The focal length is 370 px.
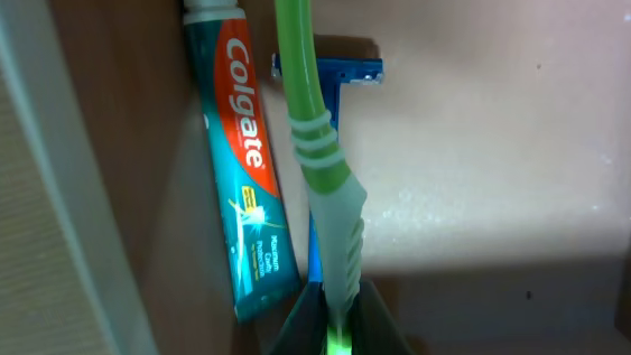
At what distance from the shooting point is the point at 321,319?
73 millimetres

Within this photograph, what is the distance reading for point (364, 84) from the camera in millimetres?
146

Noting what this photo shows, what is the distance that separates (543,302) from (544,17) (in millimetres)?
138

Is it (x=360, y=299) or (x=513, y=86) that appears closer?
(x=360, y=299)

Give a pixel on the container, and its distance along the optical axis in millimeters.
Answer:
[495, 114], 149 millimeters

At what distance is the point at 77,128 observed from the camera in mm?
69

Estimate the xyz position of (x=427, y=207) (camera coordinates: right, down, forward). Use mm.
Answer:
(51, 14, 165)

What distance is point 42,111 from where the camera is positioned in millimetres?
62

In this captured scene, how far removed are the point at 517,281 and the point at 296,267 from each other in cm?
11.0

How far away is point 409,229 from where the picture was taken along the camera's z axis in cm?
16.9

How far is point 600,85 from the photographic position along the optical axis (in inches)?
5.67

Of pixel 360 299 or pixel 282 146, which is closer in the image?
pixel 360 299

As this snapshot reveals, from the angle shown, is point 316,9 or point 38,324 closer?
point 316,9

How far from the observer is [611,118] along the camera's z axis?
14.9cm

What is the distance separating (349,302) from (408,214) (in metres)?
0.090

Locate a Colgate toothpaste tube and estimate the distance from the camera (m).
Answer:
(243, 160), 0.137 m

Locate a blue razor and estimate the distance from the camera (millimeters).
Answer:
(344, 72), 130 millimeters

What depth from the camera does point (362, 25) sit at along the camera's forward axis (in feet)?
0.453

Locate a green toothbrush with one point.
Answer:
(322, 160)

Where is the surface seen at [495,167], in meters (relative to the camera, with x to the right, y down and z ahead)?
(0.080, -0.004, 0.157)

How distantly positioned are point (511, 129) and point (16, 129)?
0.210 metres
